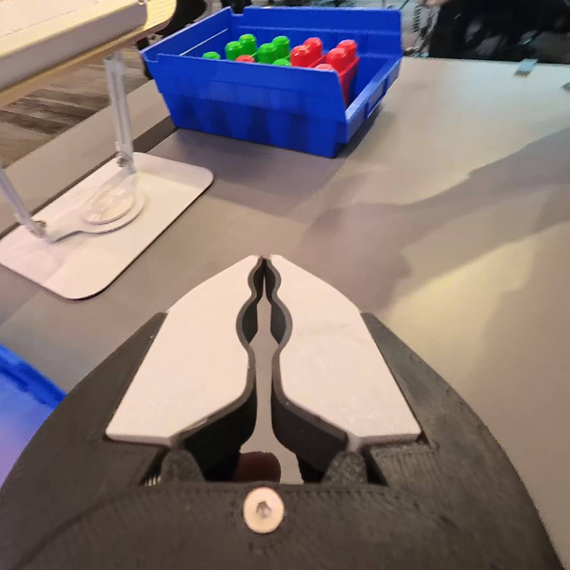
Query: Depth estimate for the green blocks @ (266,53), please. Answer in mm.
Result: 452
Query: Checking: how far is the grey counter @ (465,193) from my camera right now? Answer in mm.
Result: 353
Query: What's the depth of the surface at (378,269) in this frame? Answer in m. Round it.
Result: 0.30
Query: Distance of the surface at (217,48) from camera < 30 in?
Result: yep
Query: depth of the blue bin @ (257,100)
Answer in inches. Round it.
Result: 15
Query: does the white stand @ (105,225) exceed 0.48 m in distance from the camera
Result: nope
